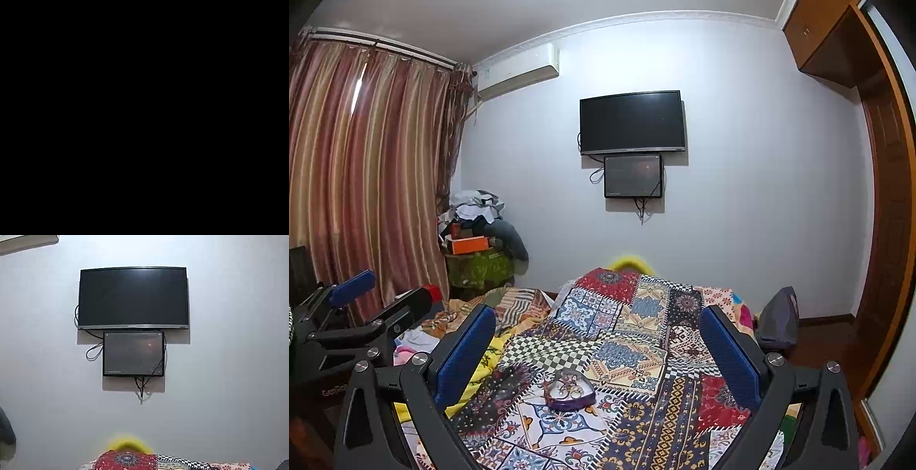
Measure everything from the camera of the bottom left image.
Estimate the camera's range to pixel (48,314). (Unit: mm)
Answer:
roughly 1746 mm
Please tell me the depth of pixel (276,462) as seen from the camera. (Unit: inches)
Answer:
roughly 63.5 in
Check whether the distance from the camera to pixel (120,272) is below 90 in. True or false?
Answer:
true
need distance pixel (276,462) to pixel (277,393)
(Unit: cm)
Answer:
roughly 52.9 cm
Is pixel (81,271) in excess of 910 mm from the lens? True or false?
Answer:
true
